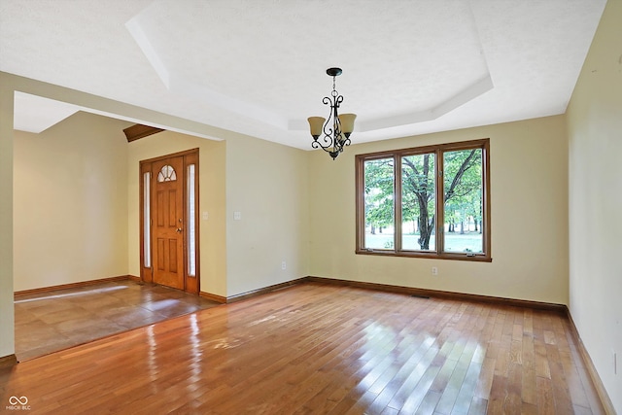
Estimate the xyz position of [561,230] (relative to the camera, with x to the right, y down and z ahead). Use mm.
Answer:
(2955, 275, 3846)

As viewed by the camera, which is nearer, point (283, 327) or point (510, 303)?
point (283, 327)

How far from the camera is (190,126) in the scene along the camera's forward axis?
4.05 m

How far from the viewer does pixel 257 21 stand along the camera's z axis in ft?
7.12

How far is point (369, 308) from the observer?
411 centimetres

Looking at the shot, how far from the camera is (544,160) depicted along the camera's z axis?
3.94 metres

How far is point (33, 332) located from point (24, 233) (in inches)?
88.9

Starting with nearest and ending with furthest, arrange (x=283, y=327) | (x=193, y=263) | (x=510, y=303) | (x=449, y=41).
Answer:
(x=449, y=41)
(x=283, y=327)
(x=510, y=303)
(x=193, y=263)

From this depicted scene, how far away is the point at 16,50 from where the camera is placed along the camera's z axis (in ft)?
7.40

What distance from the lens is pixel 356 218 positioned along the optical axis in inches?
213

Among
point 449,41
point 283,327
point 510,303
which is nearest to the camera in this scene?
point 449,41

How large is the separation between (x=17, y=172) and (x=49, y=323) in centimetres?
257

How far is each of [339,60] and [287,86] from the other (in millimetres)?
748

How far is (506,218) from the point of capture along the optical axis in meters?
4.18

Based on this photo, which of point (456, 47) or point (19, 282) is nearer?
point (456, 47)

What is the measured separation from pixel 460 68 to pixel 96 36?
2.84 m

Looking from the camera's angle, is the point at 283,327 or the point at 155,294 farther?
the point at 155,294

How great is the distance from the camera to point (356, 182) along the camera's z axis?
5.43 metres

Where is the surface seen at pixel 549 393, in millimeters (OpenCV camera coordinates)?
(1574, 1225, 2148)

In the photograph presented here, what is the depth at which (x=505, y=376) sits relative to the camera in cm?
236

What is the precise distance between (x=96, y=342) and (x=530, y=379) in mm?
3641

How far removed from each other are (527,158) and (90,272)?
681 cm

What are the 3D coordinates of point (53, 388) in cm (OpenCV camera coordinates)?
(-177, 124, 224)
